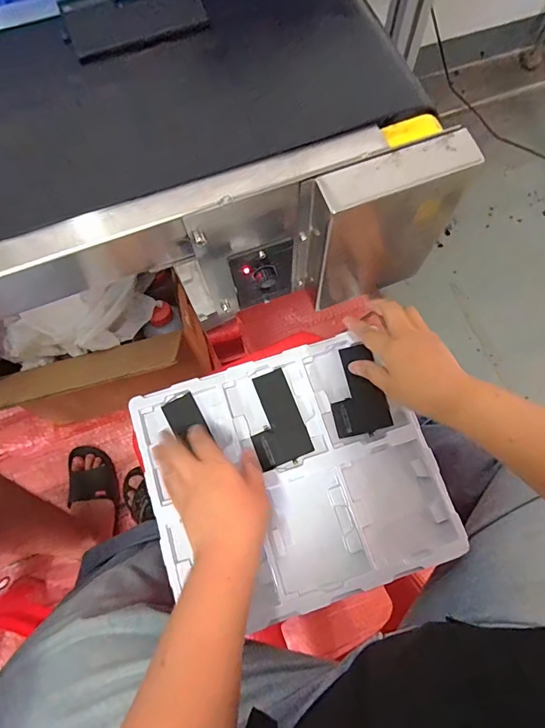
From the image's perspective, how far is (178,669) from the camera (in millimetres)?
261

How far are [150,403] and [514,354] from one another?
3.185 ft

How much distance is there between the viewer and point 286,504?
46.4cm

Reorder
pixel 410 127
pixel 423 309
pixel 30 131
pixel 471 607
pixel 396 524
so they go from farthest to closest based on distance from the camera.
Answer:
1. pixel 423 309
2. pixel 396 524
3. pixel 471 607
4. pixel 30 131
5. pixel 410 127

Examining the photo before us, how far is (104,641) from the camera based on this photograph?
0.413m

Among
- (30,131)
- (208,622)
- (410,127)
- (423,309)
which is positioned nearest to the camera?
(208,622)

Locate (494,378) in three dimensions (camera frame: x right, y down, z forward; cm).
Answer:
(57.3, 3.8, 104.8)

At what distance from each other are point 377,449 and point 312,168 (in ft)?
1.044

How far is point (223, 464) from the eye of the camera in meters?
0.382

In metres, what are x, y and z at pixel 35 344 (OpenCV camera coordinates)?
(-0.414, -0.033, 0.742)

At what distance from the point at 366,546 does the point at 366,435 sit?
12.1 cm

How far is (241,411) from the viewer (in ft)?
1.630

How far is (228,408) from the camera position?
19.58 inches

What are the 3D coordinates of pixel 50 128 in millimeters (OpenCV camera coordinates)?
(-179, -189, 346)

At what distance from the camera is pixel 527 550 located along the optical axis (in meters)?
0.421

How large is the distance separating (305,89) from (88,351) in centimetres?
55.2

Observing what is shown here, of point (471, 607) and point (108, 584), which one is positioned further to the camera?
point (108, 584)

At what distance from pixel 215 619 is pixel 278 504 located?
0.185m

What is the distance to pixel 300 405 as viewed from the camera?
0.499m

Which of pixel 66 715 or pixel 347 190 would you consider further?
pixel 66 715

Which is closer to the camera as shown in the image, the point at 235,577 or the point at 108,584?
the point at 235,577

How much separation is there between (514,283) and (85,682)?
1222 millimetres

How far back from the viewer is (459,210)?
1165 millimetres
